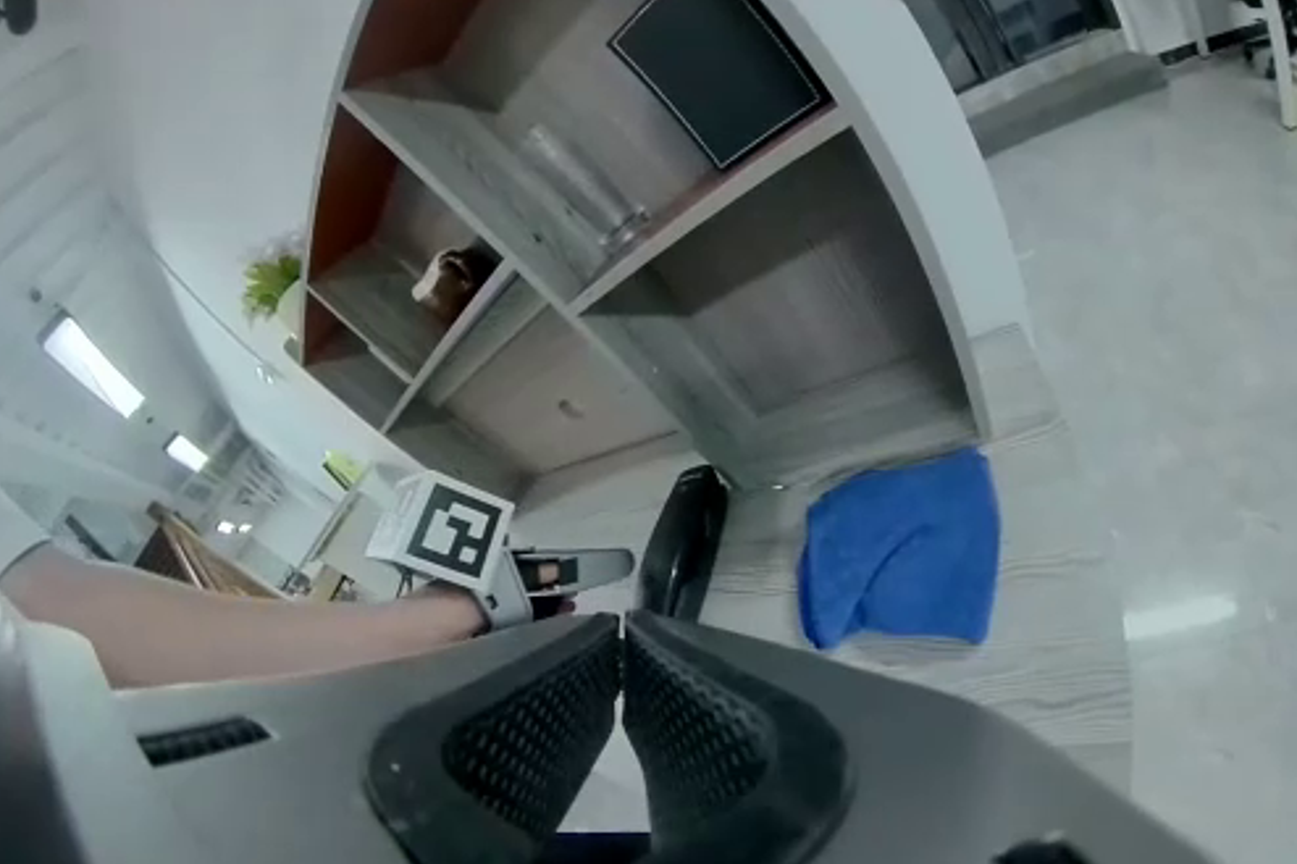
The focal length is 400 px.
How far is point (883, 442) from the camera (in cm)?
34.4
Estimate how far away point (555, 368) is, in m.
0.620
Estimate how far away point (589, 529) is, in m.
0.612
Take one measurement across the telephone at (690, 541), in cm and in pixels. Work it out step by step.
Real span ~ 7.0 cm
Endpoints: (652, 531), (718, 549)
Span in the image = sqrt((718 - 652)**2 + (549 - 531)**2) = 68 px
